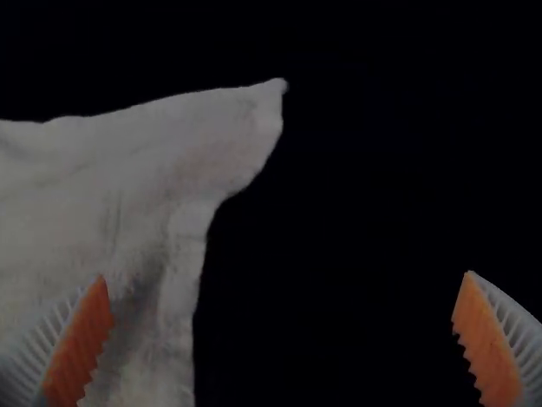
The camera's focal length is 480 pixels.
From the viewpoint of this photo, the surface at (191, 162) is 26.0 centimeters away.
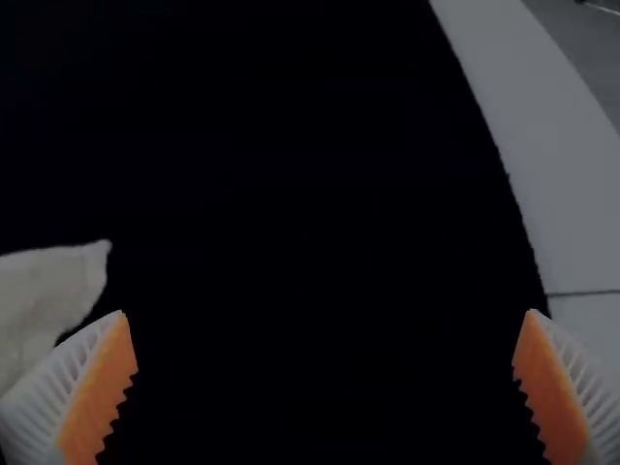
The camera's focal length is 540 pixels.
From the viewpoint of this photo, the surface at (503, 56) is 57.6 centimeters away.
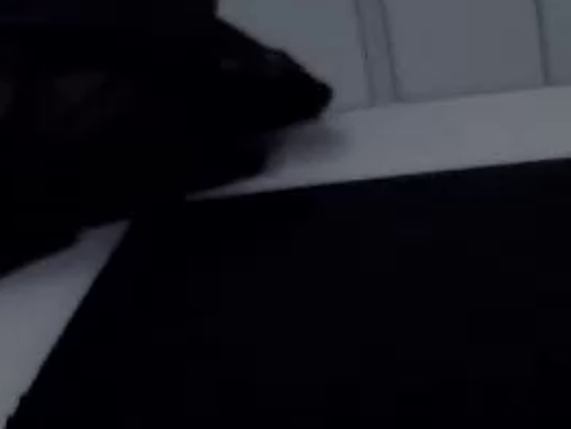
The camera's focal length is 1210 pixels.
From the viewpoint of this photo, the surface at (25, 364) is 72.5 centimeters away.
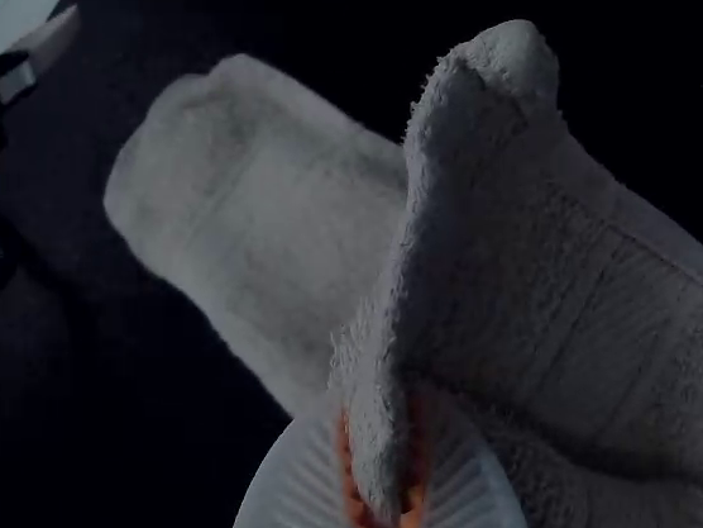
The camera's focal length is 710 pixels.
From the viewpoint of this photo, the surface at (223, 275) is 27.0 centimeters away.
